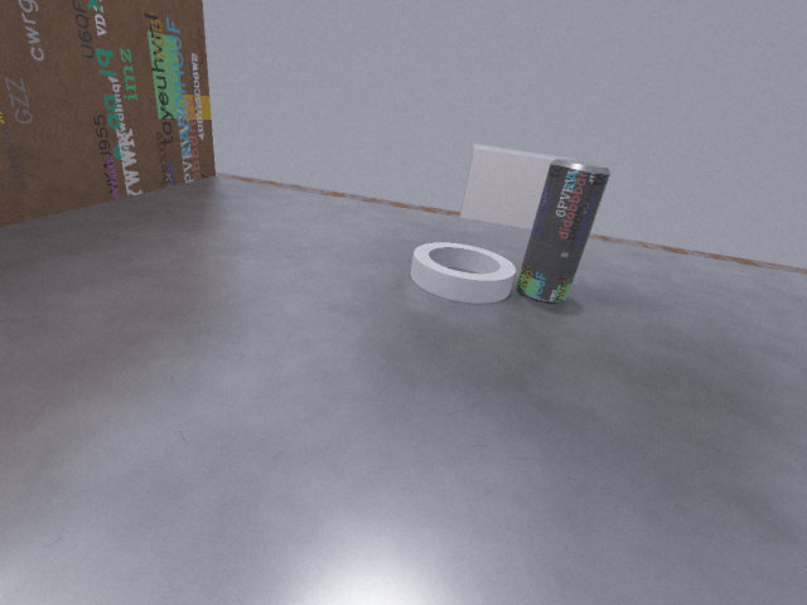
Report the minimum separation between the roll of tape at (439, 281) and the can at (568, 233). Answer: 6 millimetres
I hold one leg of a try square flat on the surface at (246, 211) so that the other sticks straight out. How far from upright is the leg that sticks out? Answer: 0 degrees
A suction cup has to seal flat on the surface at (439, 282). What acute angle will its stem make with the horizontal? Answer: 0 degrees
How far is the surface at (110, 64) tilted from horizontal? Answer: 90 degrees
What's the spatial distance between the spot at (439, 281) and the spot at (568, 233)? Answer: 126 millimetres
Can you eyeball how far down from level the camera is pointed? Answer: 26 degrees
